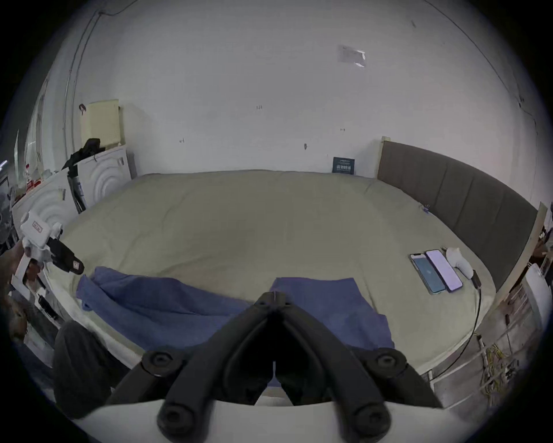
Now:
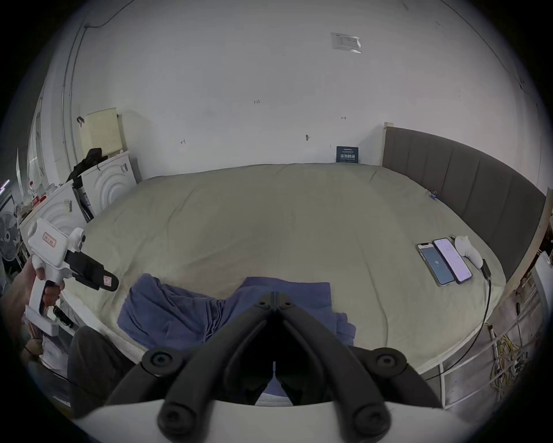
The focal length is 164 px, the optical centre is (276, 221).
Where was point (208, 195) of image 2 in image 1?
[204, 196]
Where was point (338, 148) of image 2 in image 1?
[335, 159]
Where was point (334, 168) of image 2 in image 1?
[330, 178]
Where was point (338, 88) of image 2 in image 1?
[339, 100]
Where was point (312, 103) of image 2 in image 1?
[313, 113]
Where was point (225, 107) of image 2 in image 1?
[227, 110]
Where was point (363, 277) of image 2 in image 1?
[358, 283]
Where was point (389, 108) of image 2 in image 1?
[387, 122]
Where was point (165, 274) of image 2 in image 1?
[157, 272]
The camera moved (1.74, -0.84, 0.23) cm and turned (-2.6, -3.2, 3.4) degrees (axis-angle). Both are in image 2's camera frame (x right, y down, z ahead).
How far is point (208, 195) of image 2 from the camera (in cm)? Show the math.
Match in image 1: (204, 196)
Lens distortion: small
Without the rotation = (204, 196) rotated by (2.6, 3.2, -3.4) degrees = (213, 193)
Disparity in x = 213 - 208 = 5 px, too small to triangulate
Estimated depth ≈ 67.8 cm
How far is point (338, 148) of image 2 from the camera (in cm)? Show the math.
Match in image 1: (335, 159)
Lens distortion: too large to triangulate
Estimated depth ≈ 107.5 cm
